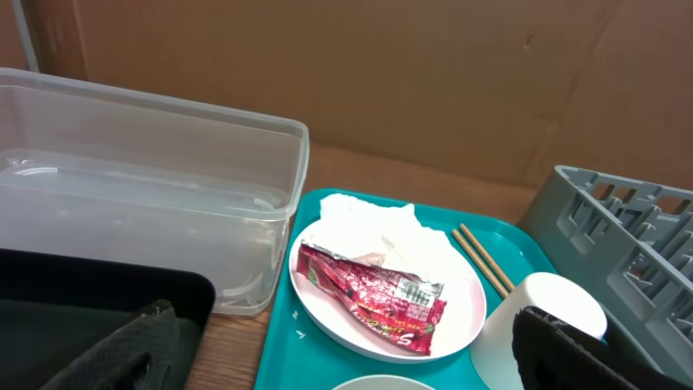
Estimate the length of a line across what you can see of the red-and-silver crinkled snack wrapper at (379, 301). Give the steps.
Real span ≈ 12.1 cm
Opposite edges: (298, 272), (438, 322)
Apparent span = √((438 − 298)² + (322 − 272)²) = 149 px
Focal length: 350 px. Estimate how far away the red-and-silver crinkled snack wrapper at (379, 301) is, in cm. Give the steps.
Depth = focal length × real span / apparent span = 350 × 12.1 / 149 = 28.4 cm
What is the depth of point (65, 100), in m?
0.36
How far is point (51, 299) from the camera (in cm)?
25.2
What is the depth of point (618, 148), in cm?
59.4
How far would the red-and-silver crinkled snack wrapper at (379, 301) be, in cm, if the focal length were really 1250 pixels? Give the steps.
Depth = focal length × real span / apparent span = 1250 × 12.1 / 149 = 101.5 cm
